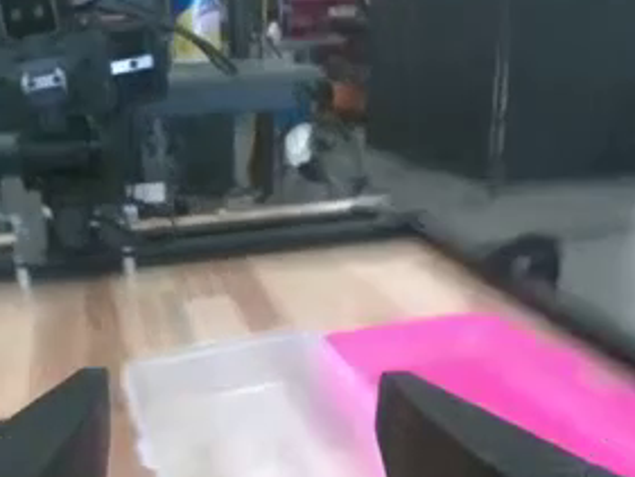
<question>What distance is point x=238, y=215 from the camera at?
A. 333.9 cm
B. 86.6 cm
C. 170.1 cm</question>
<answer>B.</answer>
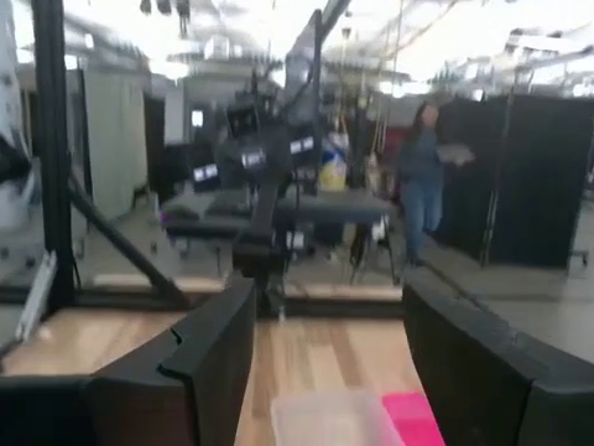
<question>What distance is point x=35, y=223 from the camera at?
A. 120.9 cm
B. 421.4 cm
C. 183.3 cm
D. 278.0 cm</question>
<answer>B.</answer>
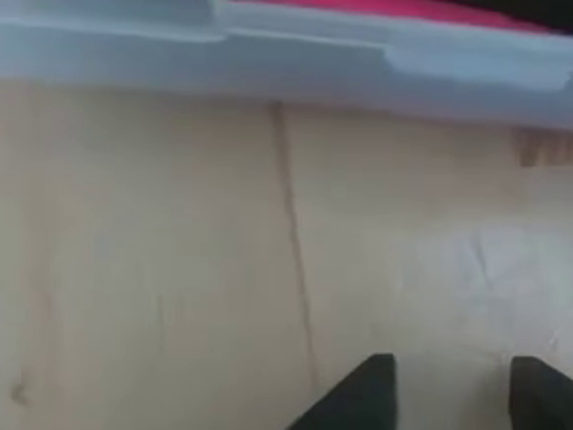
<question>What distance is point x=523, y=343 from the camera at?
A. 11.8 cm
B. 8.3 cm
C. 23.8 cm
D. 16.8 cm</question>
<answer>A.</answer>
